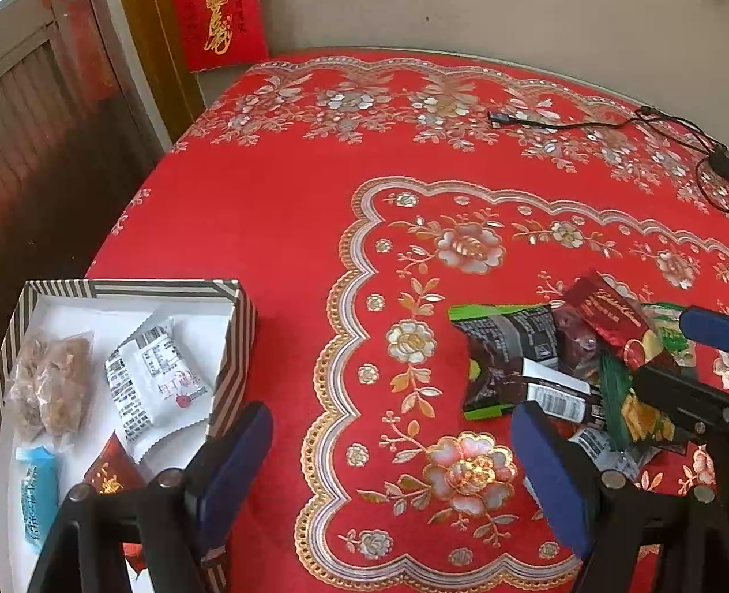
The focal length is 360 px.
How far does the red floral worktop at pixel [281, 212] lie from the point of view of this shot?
25.5 centimeters
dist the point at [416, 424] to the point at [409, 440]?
0.9 centimeters
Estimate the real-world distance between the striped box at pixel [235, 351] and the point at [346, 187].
15.6 centimeters
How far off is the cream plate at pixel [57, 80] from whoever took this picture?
Not found
